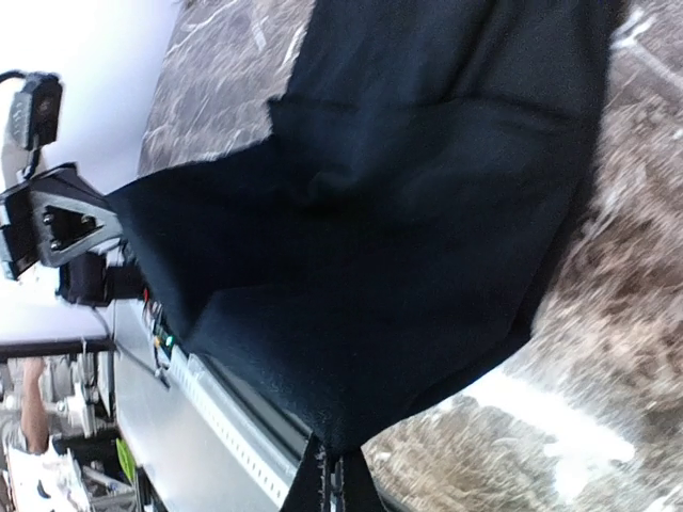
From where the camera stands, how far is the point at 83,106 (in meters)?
0.537

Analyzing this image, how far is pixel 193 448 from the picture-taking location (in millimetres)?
450

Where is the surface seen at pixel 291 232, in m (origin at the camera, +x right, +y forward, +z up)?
(-0.024, 0.221, 0.015)

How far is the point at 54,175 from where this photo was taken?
21.8 cm

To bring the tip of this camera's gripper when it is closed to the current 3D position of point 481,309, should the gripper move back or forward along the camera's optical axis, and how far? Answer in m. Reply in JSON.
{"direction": "forward", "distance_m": 0.069}

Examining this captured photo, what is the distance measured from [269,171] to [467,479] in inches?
9.97

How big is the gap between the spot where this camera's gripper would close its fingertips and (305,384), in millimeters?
18

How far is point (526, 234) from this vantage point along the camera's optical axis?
0.164 m

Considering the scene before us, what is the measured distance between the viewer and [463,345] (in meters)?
0.148

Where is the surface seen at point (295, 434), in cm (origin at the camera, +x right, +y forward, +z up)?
(-3.3, 30.2, -16.0)

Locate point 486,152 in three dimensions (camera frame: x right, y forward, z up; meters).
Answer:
(0.081, 0.175, 0.055)

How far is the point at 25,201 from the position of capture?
0.193 meters

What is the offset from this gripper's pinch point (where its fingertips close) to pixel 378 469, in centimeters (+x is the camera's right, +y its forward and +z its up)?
(3.4, 14.8, -10.8)

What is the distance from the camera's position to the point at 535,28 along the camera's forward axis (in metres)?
0.155

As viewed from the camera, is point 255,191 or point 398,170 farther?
point 255,191

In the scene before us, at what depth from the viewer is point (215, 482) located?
41.4 cm

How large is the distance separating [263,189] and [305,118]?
75mm

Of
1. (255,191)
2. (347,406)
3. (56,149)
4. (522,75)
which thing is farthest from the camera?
(56,149)

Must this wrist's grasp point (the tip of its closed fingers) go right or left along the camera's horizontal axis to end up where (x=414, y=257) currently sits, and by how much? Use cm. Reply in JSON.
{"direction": "right", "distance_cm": 4.3}

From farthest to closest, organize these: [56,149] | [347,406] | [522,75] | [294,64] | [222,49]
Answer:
[56,149], [222,49], [294,64], [522,75], [347,406]

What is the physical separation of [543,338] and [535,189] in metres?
0.079

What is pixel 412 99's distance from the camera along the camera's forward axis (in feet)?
0.664

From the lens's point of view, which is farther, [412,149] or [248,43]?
[248,43]

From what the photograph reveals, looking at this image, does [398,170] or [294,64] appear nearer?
[398,170]

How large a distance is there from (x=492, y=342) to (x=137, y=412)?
2.406ft

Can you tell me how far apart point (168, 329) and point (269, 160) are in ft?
1.117

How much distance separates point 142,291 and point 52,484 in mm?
3217
